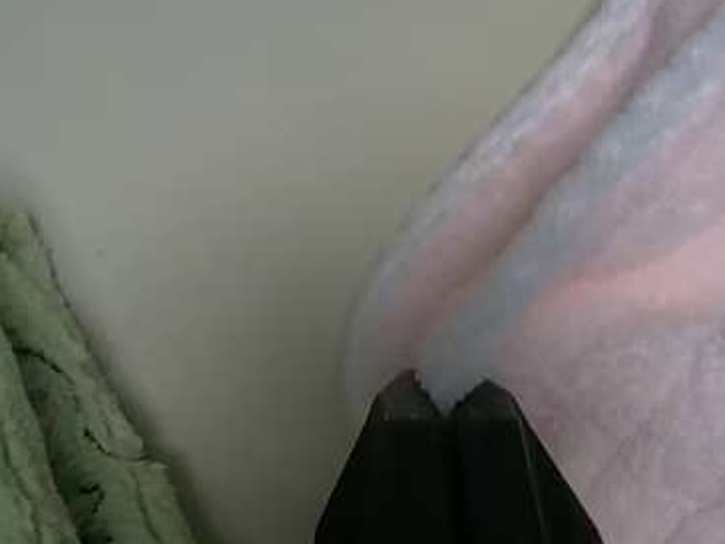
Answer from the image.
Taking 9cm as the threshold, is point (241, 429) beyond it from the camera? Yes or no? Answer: Yes.
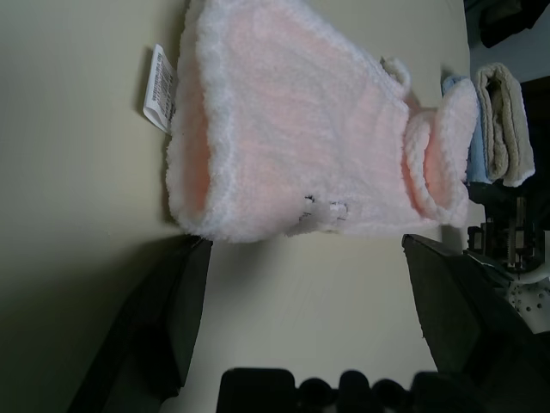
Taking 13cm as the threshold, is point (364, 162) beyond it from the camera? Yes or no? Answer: Yes.
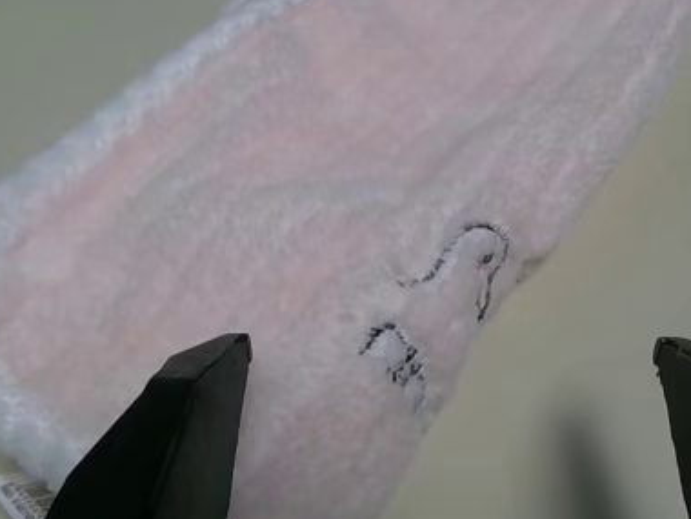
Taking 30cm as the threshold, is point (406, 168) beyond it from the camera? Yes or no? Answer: No.
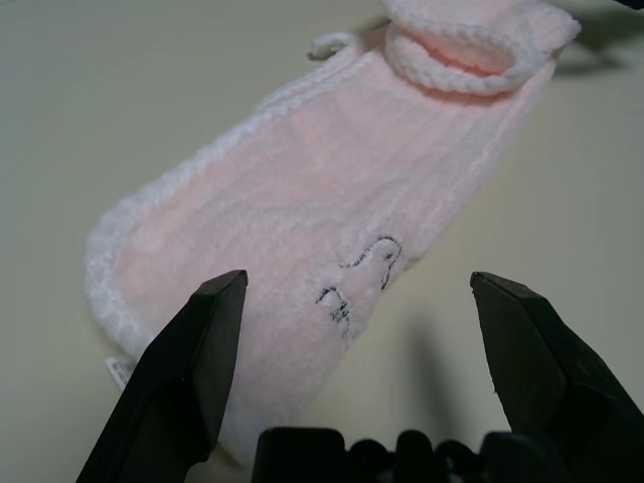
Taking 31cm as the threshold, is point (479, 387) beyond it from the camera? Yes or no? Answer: No.
